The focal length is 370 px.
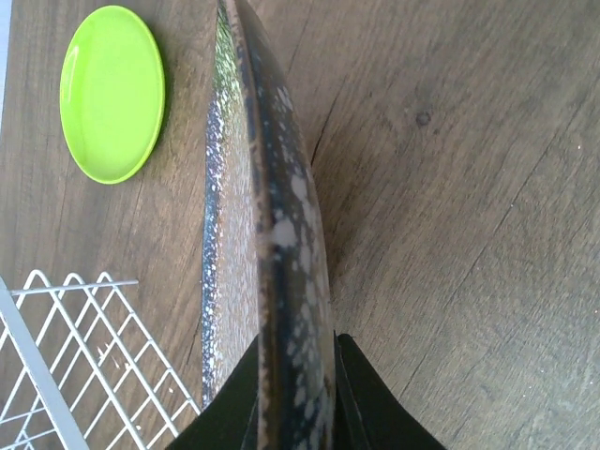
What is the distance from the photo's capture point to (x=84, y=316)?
403mm

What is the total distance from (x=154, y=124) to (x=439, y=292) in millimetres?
258

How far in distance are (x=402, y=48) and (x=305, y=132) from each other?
76 millimetres

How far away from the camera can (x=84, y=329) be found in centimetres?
40.6

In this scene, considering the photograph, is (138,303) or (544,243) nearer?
(544,243)

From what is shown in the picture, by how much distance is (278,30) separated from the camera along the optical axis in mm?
245

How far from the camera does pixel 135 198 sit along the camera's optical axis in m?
0.34

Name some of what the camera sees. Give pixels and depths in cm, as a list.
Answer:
- lime green plate (112, 94): 33.7 cm
- large grey speckled plate (277, 225): 5.2 cm

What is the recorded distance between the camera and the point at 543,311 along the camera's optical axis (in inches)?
7.16

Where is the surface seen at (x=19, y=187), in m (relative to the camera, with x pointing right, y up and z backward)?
(-0.354, 0.048, -0.459)

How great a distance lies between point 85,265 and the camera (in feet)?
1.29

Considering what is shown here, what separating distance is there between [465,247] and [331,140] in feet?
0.34

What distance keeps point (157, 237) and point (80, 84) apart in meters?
0.17

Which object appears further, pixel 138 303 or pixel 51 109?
pixel 51 109

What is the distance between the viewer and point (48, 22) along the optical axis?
390 mm

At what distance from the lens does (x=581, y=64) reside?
0.17 m

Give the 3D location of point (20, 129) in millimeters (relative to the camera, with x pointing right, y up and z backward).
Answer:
(-342, 117, -444)

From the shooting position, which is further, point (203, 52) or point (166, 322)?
point (166, 322)
